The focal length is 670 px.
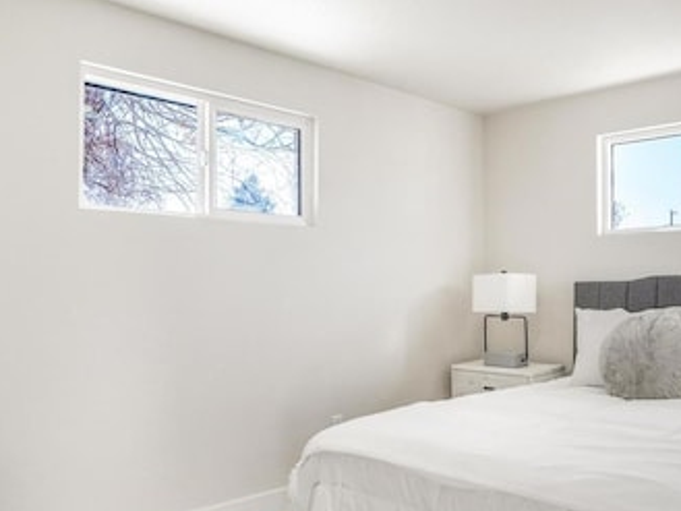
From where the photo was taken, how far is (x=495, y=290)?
4216 millimetres

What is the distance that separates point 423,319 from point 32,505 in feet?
8.06

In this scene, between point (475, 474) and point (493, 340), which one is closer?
point (475, 474)

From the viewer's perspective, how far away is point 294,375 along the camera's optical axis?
381 cm

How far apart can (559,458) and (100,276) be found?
2.14 meters

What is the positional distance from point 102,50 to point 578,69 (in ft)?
8.24

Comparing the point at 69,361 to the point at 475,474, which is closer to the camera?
the point at 475,474

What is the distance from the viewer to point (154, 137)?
3.49 meters

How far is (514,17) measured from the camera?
10.3 ft

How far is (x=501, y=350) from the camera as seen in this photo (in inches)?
190

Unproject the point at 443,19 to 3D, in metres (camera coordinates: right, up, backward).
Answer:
(0.50, 1.12, -3.21)

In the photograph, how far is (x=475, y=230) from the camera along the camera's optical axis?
4.90 metres

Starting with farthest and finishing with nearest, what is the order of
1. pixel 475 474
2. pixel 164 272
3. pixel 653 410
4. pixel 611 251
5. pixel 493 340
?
pixel 493 340, pixel 611 251, pixel 164 272, pixel 653 410, pixel 475 474

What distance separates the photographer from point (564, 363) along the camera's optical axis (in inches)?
173

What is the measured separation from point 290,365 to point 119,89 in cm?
163

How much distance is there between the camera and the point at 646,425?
2.47m

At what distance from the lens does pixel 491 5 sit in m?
3.02

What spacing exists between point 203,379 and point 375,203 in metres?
1.53

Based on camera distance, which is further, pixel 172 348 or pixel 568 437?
pixel 172 348

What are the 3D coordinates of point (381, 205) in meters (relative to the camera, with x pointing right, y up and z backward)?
(0.28, 0.31, -4.31)

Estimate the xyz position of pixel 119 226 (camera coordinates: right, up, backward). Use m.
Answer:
(-0.98, 0.13, -3.25)

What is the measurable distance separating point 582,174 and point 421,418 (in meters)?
2.41

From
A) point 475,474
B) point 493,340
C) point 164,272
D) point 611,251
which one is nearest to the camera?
point 475,474
